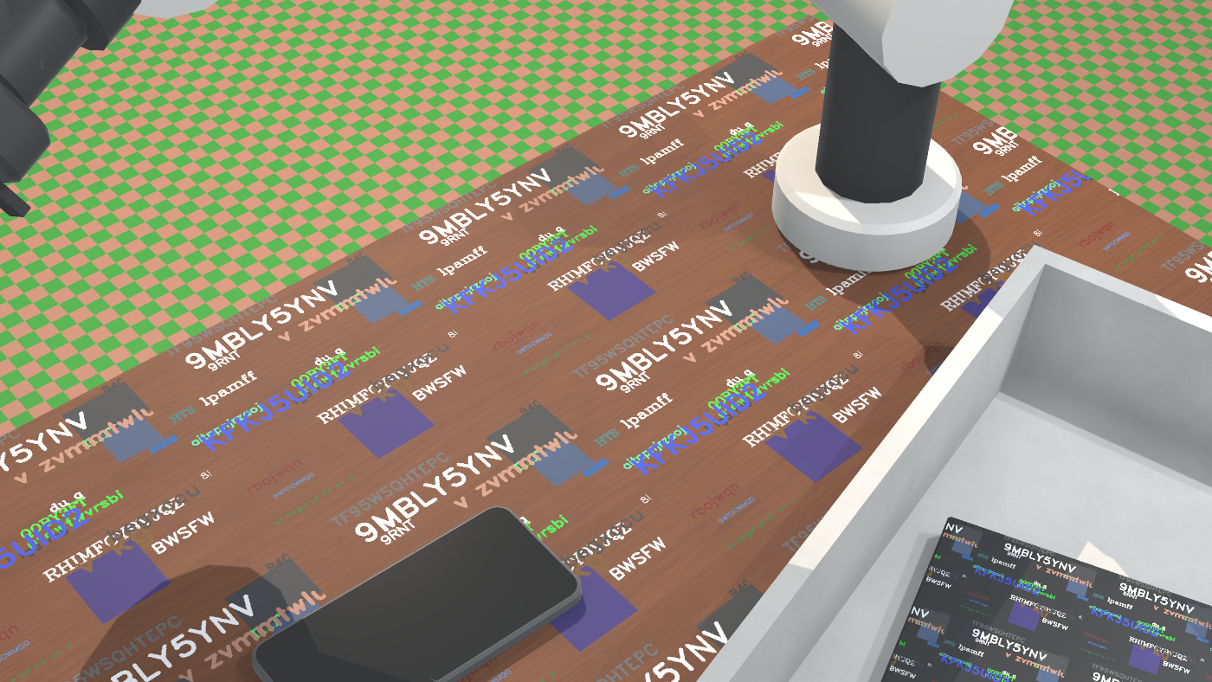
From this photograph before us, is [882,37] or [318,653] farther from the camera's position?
[882,37]

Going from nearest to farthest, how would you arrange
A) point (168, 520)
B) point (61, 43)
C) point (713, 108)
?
point (61, 43)
point (168, 520)
point (713, 108)

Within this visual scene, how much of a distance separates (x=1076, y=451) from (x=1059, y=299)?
7.8 centimetres

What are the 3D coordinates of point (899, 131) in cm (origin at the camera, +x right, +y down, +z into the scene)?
(15.9, -11.4, 90.3)

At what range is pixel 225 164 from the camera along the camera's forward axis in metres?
1.99

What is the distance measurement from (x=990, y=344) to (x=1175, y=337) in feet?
0.31

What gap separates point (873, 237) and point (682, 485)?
0.639ft

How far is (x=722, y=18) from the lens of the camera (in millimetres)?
2227

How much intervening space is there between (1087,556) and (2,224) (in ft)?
4.78

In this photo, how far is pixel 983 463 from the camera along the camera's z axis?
841mm

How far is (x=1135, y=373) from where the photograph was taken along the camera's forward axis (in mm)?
850

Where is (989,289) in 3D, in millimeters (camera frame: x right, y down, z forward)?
(216, -29, 940)

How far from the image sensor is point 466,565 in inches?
30.86

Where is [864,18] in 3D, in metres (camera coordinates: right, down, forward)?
(0.130, -0.162, 0.838)

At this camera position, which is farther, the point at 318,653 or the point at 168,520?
the point at 168,520

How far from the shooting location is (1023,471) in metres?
0.84

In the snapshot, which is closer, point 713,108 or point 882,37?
point 882,37

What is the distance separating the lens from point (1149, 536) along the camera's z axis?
2.654 ft

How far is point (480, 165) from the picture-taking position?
6.542 ft

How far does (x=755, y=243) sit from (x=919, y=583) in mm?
255

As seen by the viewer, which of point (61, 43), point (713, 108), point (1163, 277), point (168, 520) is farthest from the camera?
point (713, 108)

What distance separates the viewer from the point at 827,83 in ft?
3.00

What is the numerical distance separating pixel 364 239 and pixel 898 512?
46.97 inches
